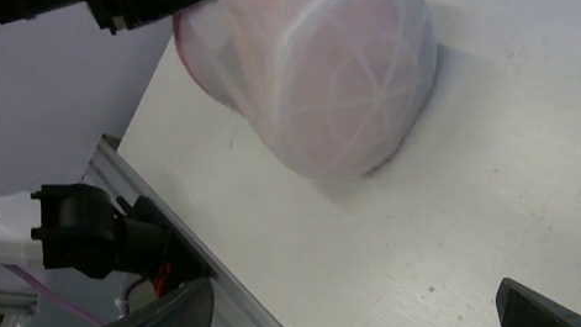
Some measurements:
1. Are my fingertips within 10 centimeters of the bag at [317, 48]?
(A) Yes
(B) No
(B) No
